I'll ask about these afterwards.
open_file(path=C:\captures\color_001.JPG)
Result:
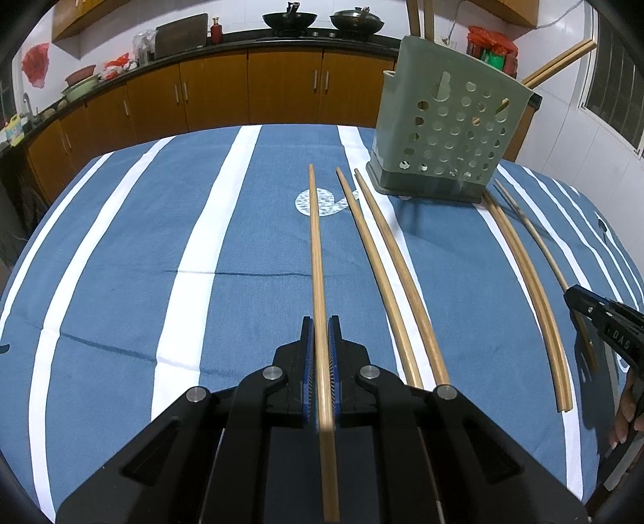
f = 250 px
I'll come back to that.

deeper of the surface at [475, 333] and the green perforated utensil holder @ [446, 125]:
the green perforated utensil holder @ [446, 125]
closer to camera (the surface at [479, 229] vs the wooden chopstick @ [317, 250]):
the wooden chopstick @ [317, 250]
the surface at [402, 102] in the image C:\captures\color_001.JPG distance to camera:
151 mm
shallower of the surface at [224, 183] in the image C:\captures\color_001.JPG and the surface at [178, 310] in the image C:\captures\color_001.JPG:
the surface at [178, 310] in the image C:\captures\color_001.JPG
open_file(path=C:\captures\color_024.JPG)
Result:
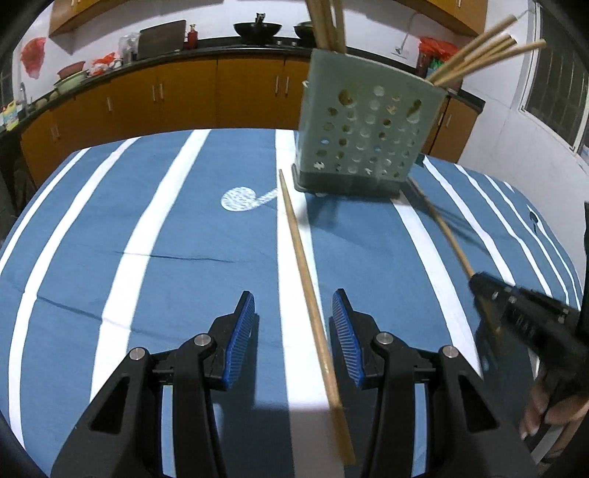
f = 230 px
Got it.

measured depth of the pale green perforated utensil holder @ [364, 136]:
190 mm
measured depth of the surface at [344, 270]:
172 mm
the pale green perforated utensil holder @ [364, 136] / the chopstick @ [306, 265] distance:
130 mm
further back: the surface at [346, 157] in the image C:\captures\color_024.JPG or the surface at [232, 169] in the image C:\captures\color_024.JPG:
the surface at [232, 169] in the image C:\captures\color_024.JPG
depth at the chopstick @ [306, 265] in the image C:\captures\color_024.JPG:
169 mm
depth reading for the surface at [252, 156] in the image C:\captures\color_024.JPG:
272 mm
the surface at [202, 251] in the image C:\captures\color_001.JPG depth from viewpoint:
159 mm
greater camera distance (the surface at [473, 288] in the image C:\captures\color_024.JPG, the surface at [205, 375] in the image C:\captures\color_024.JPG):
the surface at [473, 288] in the image C:\captures\color_024.JPG
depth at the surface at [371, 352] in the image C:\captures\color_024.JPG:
74 mm
